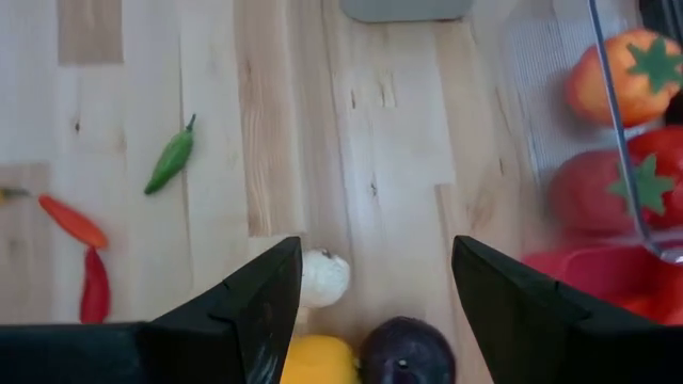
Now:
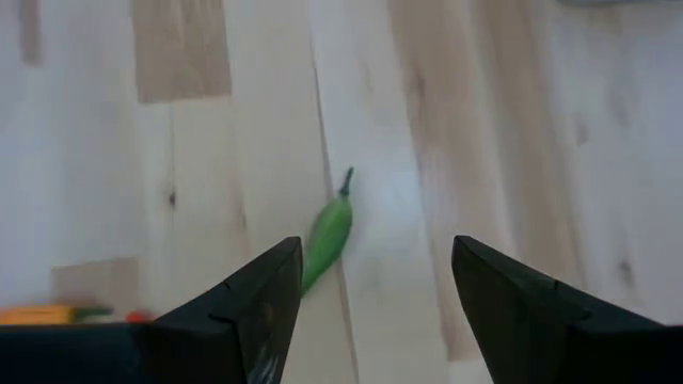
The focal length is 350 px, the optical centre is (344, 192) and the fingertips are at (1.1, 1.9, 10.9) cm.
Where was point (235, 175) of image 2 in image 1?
[120, 116]
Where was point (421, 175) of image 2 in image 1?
[242, 124]
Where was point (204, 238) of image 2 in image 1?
[96, 153]
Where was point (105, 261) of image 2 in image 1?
[26, 164]
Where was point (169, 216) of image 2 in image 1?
[74, 138]
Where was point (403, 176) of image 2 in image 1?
[231, 124]
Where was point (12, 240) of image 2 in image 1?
out of view
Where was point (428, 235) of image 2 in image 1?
[244, 160]
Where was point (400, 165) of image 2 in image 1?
[229, 116]
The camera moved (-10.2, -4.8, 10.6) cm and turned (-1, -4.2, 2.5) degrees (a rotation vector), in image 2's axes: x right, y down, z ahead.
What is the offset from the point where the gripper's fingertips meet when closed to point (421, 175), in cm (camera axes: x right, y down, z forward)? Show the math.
Match in image 1: (242, 124)
Lens distortion: small
With the camera's turn undone = (242, 124) rotated by (1, 4.2, -2.5) degrees = (266, 123)
Parallax in x = 266 − 421 = -155 px
Pixels from centre = 266 − 344 = -78 px
Depth = (focal length × move right − pixels from centre × move ahead) / parallax = (350 × (-10.2) − (-78) × 10.6) / (-155) = (-3570 − (-826.8)) / (-155) = -2743.2 / (-155) = 17.7 cm
Right of the camera = (x − centre x) × depth / focal length = (421 − 344) × 17.7 / 350 = 3.9 cm
Down from the camera = (y − centre y) × depth / focal length = (175 − 192) × 17.7 / 350 = -0.9 cm
From the fingertips = (right, down, depth) − fingertips = (3.9, -0.9, 17.7) − (1.1, 1.9, 10.9) = (2.8, -2.8, 6.8) cm
Would closing now pinch that exact spot? no
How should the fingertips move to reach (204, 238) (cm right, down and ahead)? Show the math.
Match in image 1: (96, 153)
Lens distortion: small
With the camera's turn undone = (96, 153) rotated by (1, 4.2, -2.5) degrees = (131, 159)
Parallax in y = 159 − 238 = -79 px
Pixels from centre = 159 − 192 = -33 px
Depth = (focal length × move down − pixels from centre × move ahead) / parallax = (350 × (-4.8) − (-33) × 10.6) / (-79) = (-1680 − (-349.8)) / (-79) = -1330.2 / (-79) = 16.8 cm
Right of the camera = (x − centre x) × depth / focal length = (204 − 344) × 16.8 / 350 = -6.7 cm
Down from the camera = (y − centre y) × depth / focal length = (238 − 192) × 16.8 / 350 = 2.2 cm
From the fingertips = (right, down, depth) − fingertips = (-6.7, 2.2, 16.8) − (1.1, 1.9, 10.9) = (-7.8, 0.3, 5.9) cm
Would closing now pinch that exact spot? no
